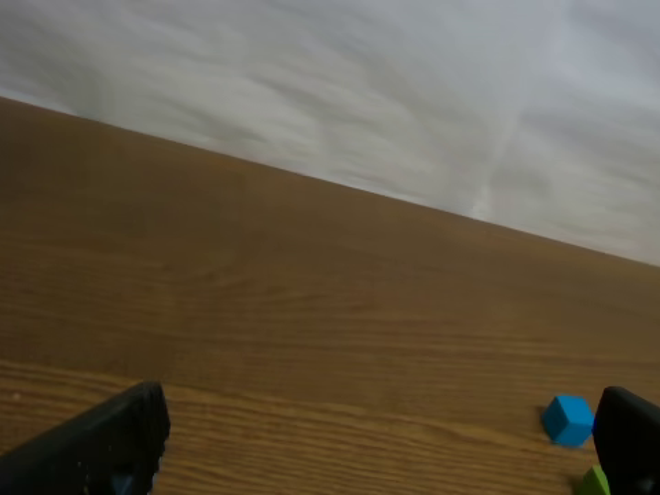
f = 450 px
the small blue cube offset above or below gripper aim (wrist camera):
Down by 19.0 cm.
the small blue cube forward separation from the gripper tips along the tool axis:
18.0 cm.
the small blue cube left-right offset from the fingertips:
Right by 13.3 cm.
